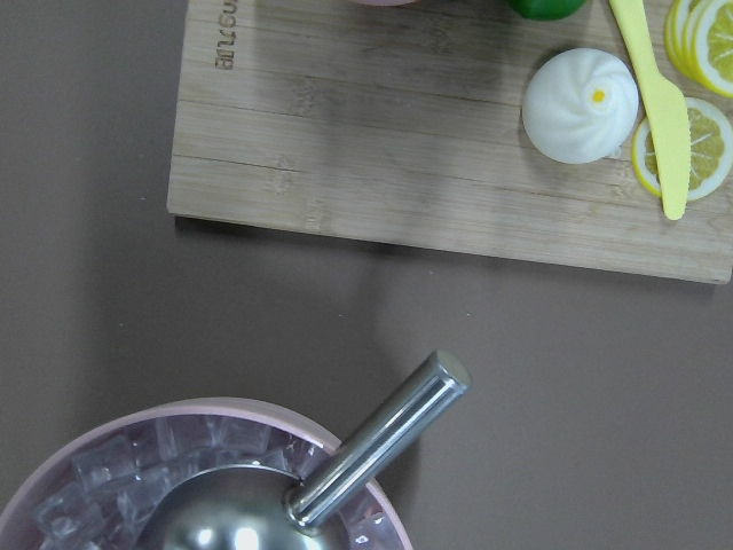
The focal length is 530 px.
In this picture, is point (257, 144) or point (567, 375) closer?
point (257, 144)

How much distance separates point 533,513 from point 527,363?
97mm

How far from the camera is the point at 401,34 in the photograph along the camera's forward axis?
29.7cm

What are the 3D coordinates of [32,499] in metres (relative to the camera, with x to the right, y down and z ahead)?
(-0.151, 0.102, 0.238)

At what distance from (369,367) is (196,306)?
11.2 cm

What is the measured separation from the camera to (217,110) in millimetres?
298

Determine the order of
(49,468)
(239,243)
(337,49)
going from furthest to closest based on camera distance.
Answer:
(239,243) → (337,49) → (49,468)

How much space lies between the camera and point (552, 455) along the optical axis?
33.2 cm

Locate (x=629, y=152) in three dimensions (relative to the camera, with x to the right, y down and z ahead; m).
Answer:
(0.150, -0.069, 0.303)

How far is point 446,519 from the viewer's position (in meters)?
0.335

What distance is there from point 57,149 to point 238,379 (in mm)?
174

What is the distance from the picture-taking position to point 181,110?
0.298 m

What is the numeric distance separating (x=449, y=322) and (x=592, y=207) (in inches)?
4.20

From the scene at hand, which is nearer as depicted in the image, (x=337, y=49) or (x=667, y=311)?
(x=337, y=49)

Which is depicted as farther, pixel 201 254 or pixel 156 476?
pixel 201 254

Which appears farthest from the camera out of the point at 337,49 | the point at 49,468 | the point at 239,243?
the point at 239,243

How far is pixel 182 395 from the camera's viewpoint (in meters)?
0.327

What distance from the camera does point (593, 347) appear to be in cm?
32.7

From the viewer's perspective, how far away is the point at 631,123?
0.280 m

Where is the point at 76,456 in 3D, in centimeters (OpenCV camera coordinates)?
(-13.1, 8.2, 23.8)

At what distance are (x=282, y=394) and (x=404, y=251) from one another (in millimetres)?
116

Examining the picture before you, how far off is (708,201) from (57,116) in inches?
15.15

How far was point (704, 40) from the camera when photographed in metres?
0.288
